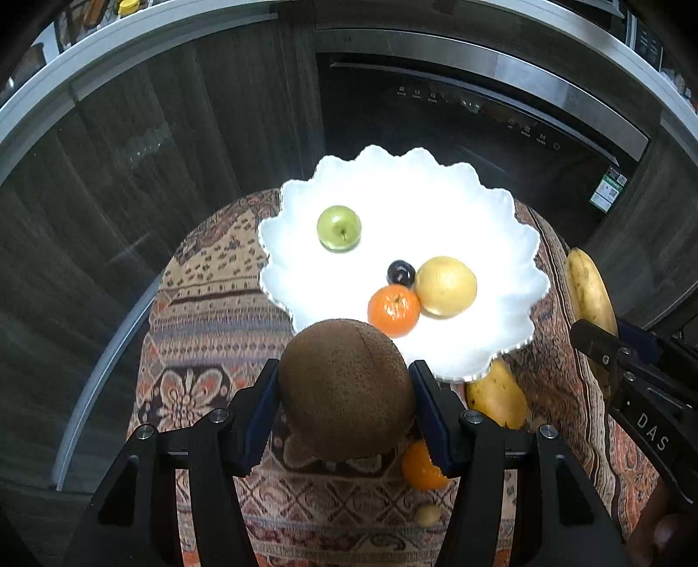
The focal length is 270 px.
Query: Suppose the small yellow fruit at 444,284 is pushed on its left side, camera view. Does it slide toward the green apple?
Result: no
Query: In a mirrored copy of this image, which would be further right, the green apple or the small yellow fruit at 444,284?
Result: the green apple
